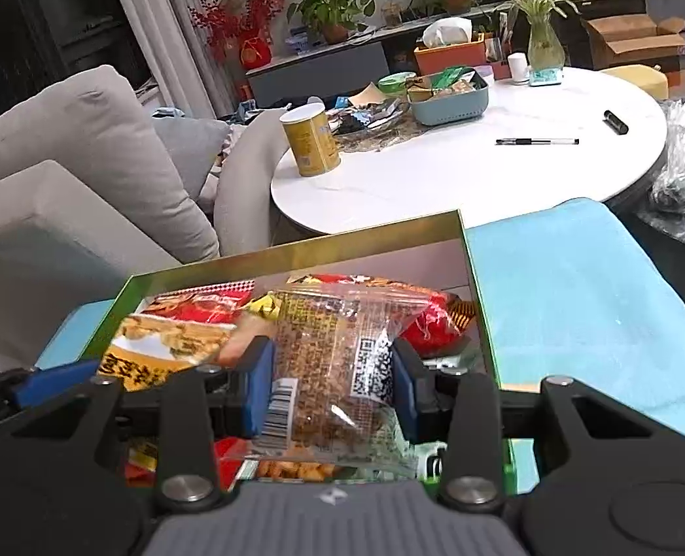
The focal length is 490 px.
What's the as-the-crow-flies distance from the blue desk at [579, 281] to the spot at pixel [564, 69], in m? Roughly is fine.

0.89 meters

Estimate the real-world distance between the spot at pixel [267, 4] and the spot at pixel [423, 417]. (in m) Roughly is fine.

2.40 meters

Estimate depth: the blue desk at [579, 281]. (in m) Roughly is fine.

0.33 meters

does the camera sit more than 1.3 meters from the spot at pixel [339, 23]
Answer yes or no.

yes

